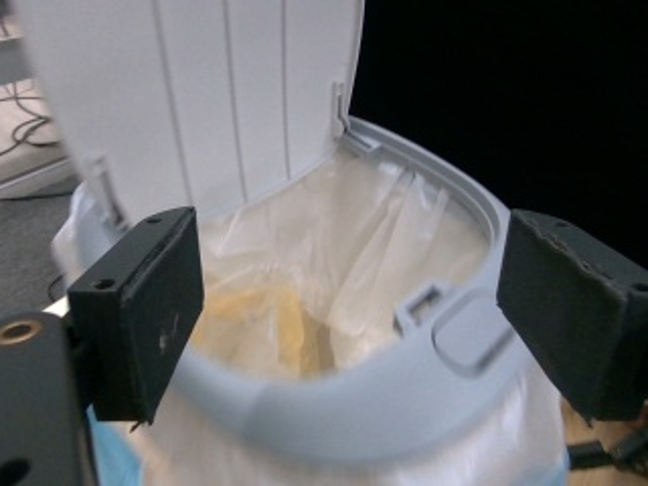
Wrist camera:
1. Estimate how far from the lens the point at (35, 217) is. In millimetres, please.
1411 mm
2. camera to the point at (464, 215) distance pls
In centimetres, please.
24.3 cm
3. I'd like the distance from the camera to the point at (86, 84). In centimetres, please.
16.5 cm
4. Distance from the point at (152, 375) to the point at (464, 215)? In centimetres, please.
20.0 cm
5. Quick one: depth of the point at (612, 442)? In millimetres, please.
338 mm
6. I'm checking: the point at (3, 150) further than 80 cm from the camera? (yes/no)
yes
